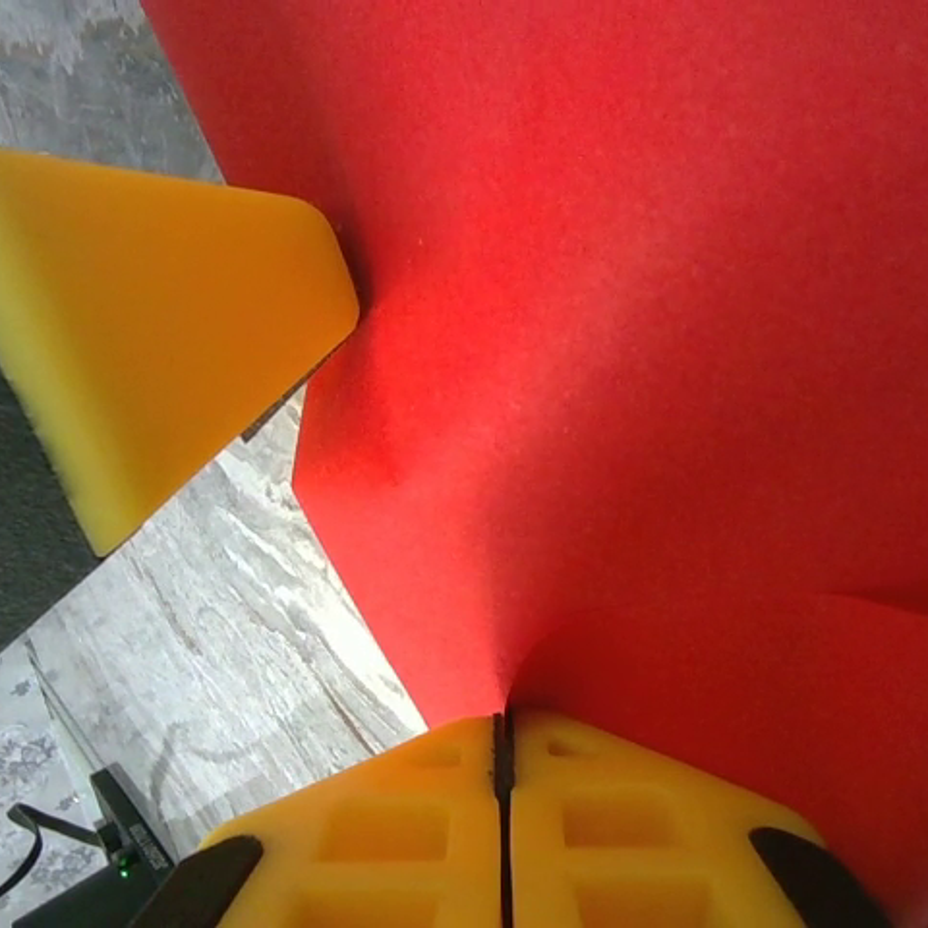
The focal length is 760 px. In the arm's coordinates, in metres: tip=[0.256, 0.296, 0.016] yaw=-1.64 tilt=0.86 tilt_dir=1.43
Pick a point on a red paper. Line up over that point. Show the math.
Red paper: at (706, 443)
Going straight down, the gripper lands at: (516, 742)
Offset right in the picture ~ 0.024 m
Offset up in the picture ~ 0.047 m
Picture right, in the arm's axes = (cos(yaw), sin(yaw)) = (cos(-1.64), sin(-1.64)) = (-0.069, -0.998)
Picture up, in the arm's axes = (-sin(yaw), cos(yaw)) = (0.998, -0.069)
Move = offset right * picture right + offset up * picture up = 0.024 * (-0.069, -0.998) + 0.047 * (0.998, -0.069) = (0.045, -0.027) m
Target = tip + move = (0.256, 0.296) + (0.045, -0.027) = (0.301, 0.269) m
Distance to move = sqrt(0.045**2 + (-0.027)**2) = 0.052 m
Lined up before the move (within 0.02 m)? 0.052 >= 0.02, so no
